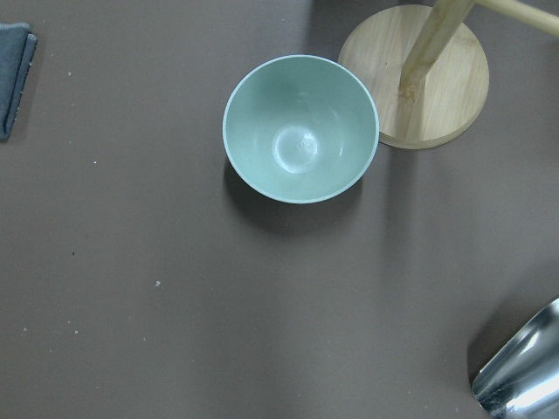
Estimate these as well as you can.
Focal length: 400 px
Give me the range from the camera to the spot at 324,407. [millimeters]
Depth: 362 millimeters.
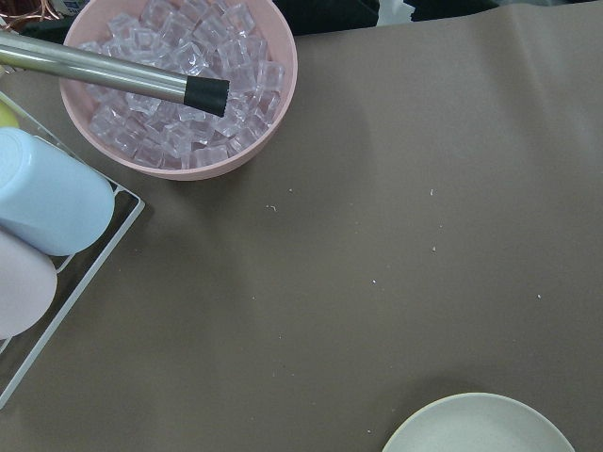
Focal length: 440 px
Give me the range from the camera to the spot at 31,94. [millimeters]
Depth: 460 millimeters.
